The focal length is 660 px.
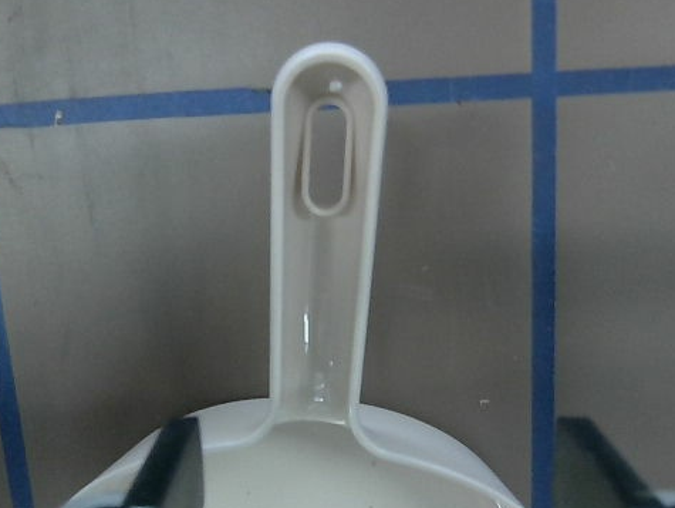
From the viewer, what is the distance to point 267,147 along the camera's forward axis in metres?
0.272

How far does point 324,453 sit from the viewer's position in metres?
0.273

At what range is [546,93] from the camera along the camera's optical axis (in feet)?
0.887

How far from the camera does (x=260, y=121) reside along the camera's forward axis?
0.889ft

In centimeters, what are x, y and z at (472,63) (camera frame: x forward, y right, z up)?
(26.9, 5.4, 7.6)

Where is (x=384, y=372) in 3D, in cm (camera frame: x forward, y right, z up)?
(28.1, 2.0, -5.1)

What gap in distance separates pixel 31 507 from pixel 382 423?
6.34 inches

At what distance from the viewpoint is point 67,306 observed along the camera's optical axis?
278 mm

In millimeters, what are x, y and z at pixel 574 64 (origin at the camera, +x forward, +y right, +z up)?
(269, 95, 76)

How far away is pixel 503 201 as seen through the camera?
10.81 inches

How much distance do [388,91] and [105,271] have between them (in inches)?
5.48

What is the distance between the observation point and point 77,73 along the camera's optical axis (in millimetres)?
268

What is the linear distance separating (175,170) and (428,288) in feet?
0.382

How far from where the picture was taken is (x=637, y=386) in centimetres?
28.2

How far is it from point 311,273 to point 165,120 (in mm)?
87

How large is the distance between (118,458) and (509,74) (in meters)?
0.232

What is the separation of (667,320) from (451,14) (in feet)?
0.511

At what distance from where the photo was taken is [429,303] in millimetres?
278
